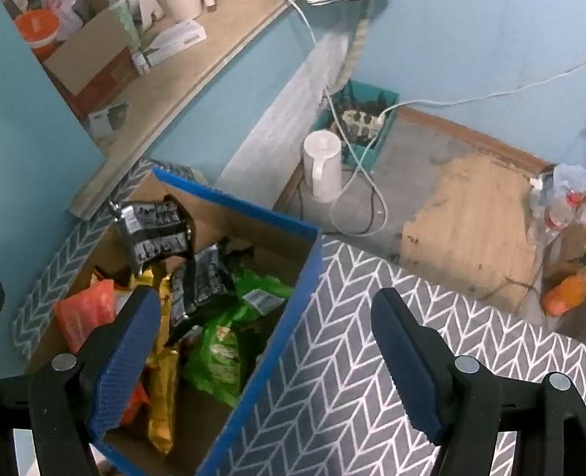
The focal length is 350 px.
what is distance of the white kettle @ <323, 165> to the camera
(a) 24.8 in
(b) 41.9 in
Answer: (b)
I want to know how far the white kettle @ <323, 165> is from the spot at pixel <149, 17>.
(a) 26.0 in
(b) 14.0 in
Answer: (a)
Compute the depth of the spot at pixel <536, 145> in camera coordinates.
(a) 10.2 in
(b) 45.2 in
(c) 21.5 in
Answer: (b)
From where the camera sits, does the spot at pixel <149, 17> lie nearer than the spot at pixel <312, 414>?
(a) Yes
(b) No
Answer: (b)
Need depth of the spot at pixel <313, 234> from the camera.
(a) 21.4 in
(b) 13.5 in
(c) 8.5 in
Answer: (b)
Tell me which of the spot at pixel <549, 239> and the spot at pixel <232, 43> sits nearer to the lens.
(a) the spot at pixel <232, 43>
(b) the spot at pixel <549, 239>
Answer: (a)
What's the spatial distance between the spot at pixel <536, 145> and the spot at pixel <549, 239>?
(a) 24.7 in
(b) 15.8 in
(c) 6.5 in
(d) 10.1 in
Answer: (b)
